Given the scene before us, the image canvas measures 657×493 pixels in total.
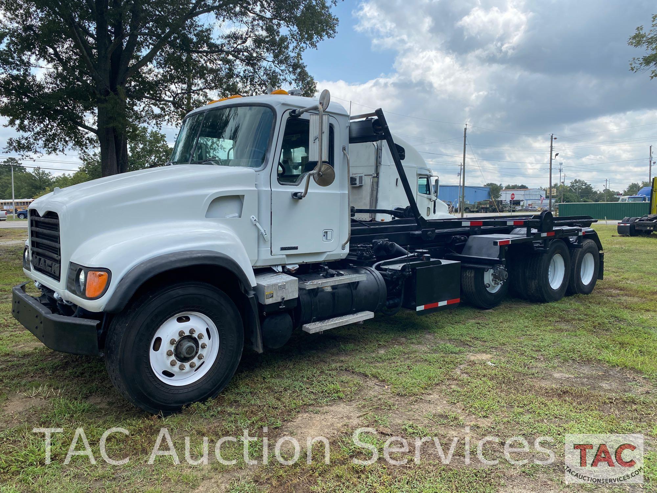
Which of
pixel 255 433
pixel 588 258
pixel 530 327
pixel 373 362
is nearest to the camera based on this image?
pixel 255 433

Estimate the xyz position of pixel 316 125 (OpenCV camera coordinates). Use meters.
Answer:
(-0.11, -1.08, 4.14)

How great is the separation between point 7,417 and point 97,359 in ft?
4.39

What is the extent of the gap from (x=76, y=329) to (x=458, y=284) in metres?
4.64

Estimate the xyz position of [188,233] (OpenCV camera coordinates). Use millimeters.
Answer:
(-1137, -103, 3750)

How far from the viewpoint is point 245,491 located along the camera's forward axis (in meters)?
2.77

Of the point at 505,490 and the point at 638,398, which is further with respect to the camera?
the point at 638,398

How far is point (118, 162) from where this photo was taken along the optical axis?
13094 millimetres

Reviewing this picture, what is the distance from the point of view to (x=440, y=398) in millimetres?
4016

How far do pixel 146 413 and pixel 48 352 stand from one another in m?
2.25

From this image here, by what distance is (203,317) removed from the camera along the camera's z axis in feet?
12.7

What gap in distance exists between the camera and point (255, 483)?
9.34 feet

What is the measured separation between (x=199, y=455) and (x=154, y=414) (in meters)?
0.73

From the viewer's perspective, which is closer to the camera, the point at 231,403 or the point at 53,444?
the point at 53,444

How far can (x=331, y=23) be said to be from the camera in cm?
1484

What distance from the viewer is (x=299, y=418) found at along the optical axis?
12.0ft

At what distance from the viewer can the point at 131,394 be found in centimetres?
350

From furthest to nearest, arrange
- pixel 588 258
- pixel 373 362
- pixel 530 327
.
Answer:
1. pixel 588 258
2. pixel 530 327
3. pixel 373 362

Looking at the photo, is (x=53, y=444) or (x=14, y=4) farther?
(x=14, y=4)

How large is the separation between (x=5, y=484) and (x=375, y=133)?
15.1 feet

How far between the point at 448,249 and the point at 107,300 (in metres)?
5.31

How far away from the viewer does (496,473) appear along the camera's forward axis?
116 inches

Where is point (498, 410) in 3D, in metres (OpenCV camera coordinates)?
(1.39, 1.34, 3.78)
